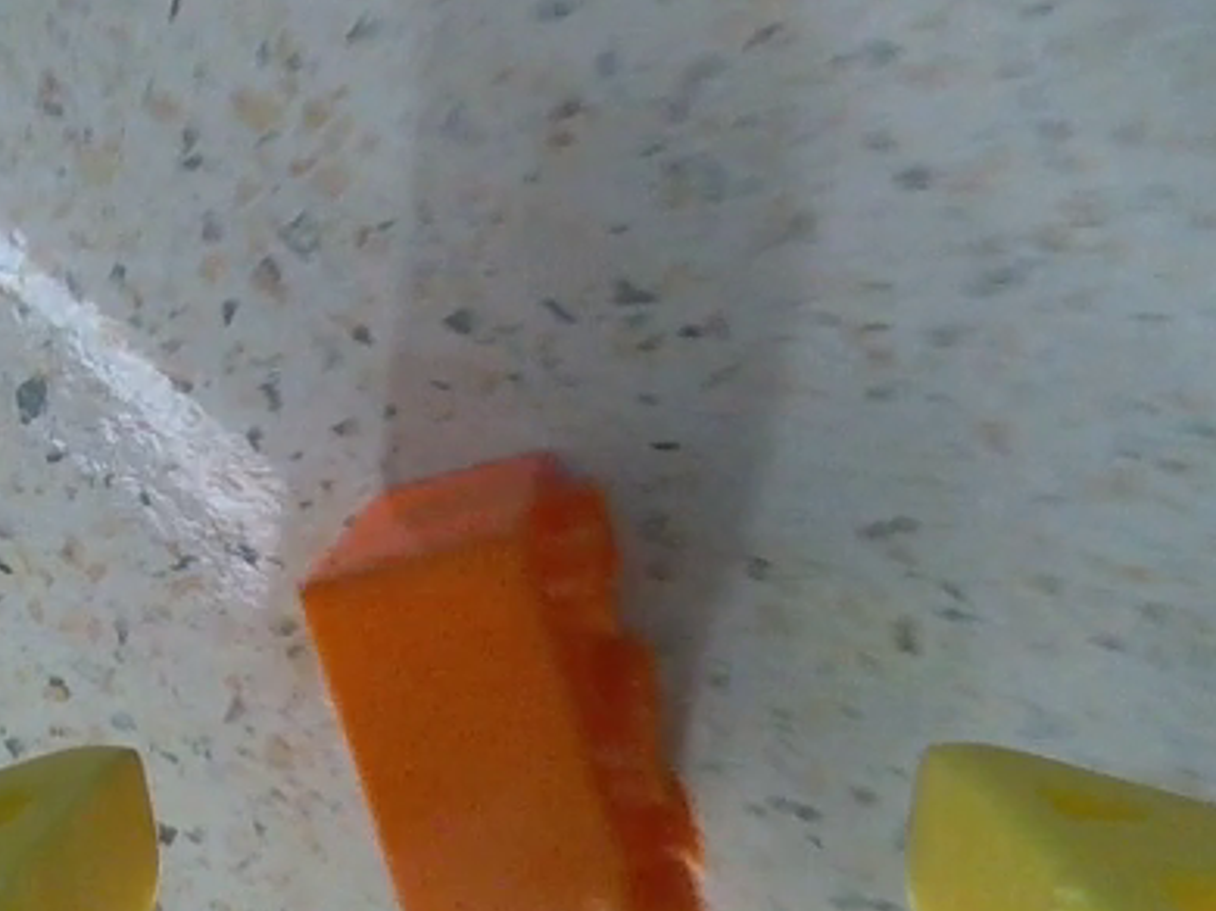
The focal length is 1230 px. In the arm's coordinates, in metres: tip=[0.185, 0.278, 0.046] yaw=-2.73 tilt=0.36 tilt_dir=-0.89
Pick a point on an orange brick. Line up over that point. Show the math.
Orange brick: at (491, 794)
Going straight down, the gripper lands at: (535, 766)
Offset right in the picture: about -0.003 m
Offset up in the picture: about -0.003 m
Picture right, in the arm's axes = (cos(yaw), sin(yaw)) = (cos(-2.73), sin(-2.73)) = (-0.916, -0.400)
Picture up, in the arm's axes = (-sin(yaw), cos(yaw)) = (0.400, -0.916)
Move = offset right * picture right + offset up * picture up = -0.003 * (-0.916, -0.400) + (-0.003) * (0.400, -0.916) = (0.002, 0.004) m
New position = tip + move = (0.185, 0.278) + (0.002, 0.004) = (0.187, 0.282) m
Distance to move = sqrt(0.002^2 + 0.004^2) = 0.004 m
Already lined up (within 0.02 m)? 0.004 < 0.02, so yes
